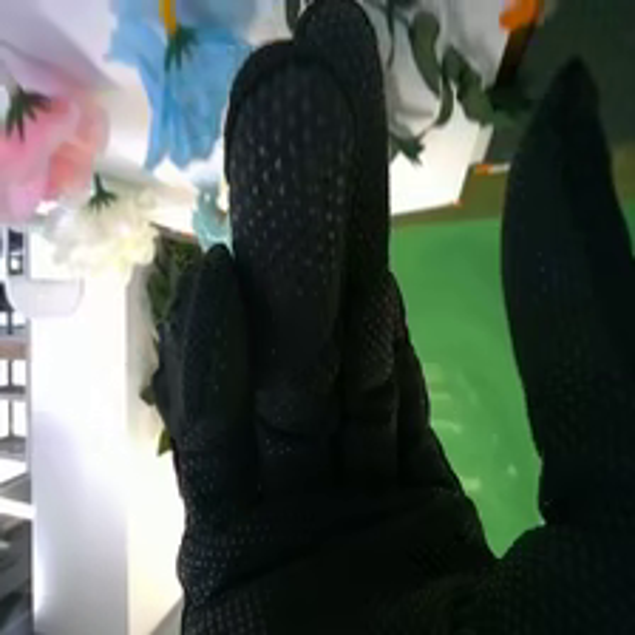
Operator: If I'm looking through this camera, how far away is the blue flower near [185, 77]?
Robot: about 102 millimeters
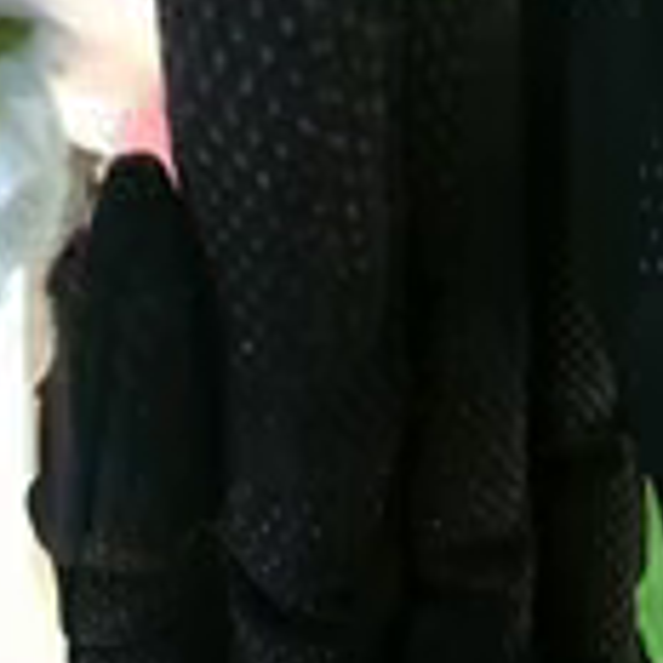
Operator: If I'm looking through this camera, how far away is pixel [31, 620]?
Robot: about 2795 millimeters
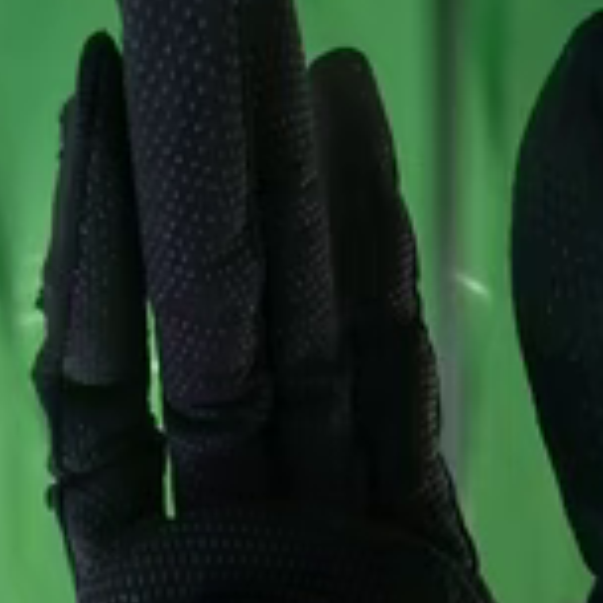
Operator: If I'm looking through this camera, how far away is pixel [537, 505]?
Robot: about 1229 millimeters
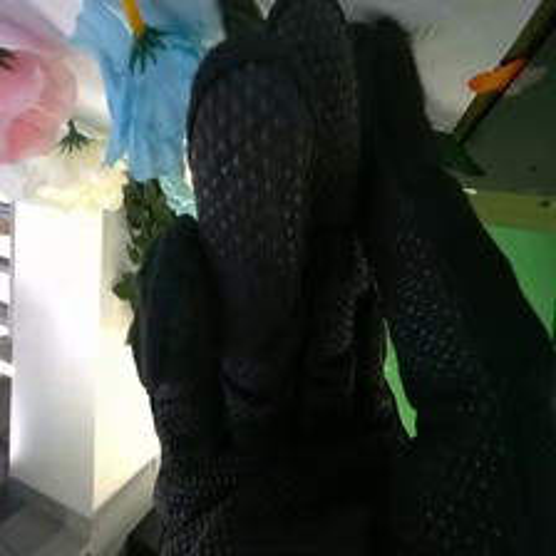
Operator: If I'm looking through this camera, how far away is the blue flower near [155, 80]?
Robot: about 88 millimeters
